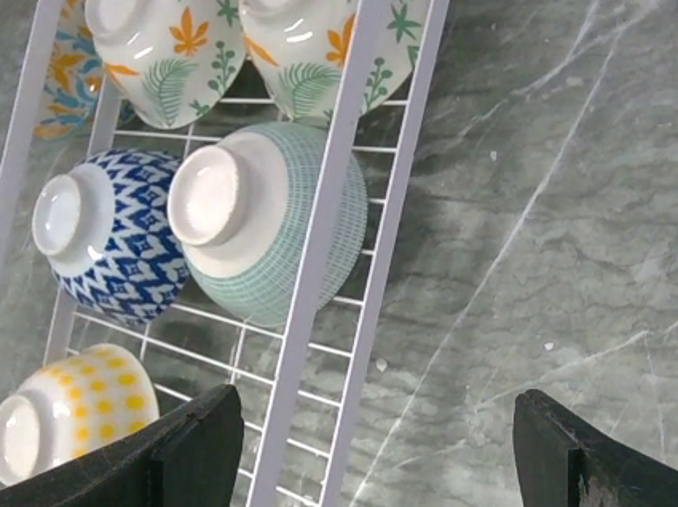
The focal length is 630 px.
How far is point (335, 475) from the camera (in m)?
0.31
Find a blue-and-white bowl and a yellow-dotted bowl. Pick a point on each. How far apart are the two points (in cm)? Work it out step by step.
Blue-and-white bowl: at (99, 227), depth ≈ 35.6 cm
Yellow-dotted bowl: at (90, 399), depth ≈ 36.1 cm
Offset in the image plane ≈ 9.9 cm
Depth offset = 36.1 - 35.6 = 0.5 cm
Total distance = √(offset in the image plane² + depth offset²) = √(9.9² + 0.5²) = 9.9 cm
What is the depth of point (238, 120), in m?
0.44
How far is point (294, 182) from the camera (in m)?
0.29
